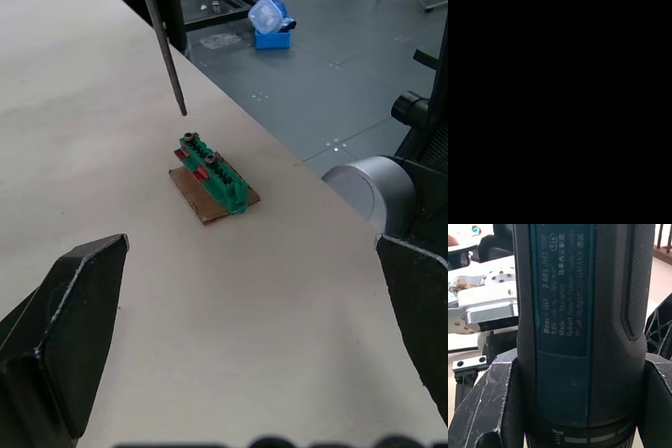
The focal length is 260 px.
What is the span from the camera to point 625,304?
0.062m

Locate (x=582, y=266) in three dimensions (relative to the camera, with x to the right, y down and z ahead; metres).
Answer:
(0.005, -0.016, 0.059)

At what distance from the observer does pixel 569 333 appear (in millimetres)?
64

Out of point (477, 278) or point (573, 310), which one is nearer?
point (573, 310)

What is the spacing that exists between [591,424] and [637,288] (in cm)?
3.8

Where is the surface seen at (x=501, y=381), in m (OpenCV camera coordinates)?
(-0.015, 0.012, 0.069)

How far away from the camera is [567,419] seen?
0.240 feet

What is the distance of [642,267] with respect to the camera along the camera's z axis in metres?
0.063

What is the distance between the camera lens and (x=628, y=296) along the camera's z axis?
0.204 ft

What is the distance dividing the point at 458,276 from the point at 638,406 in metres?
0.249

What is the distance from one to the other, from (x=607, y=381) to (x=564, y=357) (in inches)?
0.50

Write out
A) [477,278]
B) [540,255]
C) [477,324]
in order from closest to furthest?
[540,255] → [477,324] → [477,278]

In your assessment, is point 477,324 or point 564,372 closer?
point 564,372

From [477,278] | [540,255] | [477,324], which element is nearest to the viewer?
[540,255]

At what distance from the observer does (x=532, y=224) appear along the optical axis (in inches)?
2.33

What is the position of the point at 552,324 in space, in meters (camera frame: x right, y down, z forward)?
(-0.002, -0.003, 0.064)

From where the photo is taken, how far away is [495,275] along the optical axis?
0.271m

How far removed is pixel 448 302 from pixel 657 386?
23.7 centimetres

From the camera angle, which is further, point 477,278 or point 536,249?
point 477,278

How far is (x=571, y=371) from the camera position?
67 millimetres

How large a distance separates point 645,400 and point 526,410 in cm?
3.6

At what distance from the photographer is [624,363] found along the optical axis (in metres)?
0.068
